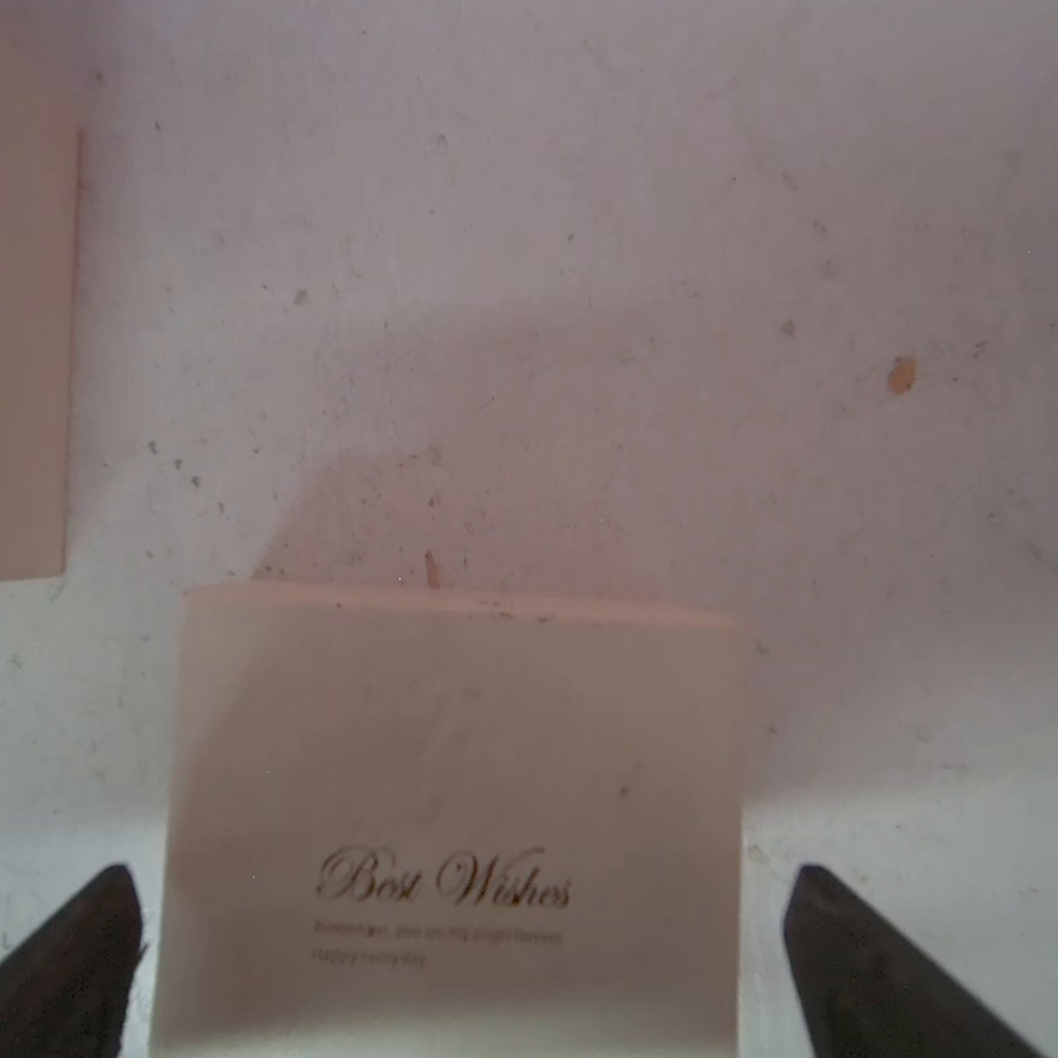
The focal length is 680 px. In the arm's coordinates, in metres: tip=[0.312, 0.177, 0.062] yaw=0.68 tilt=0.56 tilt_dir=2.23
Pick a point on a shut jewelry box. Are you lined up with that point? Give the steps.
Shut jewelry box: at (453, 828)
Spot straight below the gripper: (466, 869)
Offset right in the picture ~ -0.003 m
Offset up in the picture ~ 0.006 m
Picture right, in the arm's axes = (cos(yaw), sin(yaw)) = (cos(0.68), sin(0.68)) = (0.778, 0.629)
Picture up, in the arm's axes = (-sin(yaw), cos(yaw)) = (-0.629, 0.778)
Move = offset right * picture right + offset up * picture up = -0.003 * (0.778, 0.629) + 0.006 * (-0.629, 0.778) = (-0.006, 0.003) m
Goal = tip + move = (0.312, 0.177) + (-0.006, 0.003) = (0.306, 0.180) m
Length of the move = sqrt((-0.006)**2 + 0.003**2) = 0.007 m
Lined up (within 0.02 m)? 0.007 < 0.02, so yes
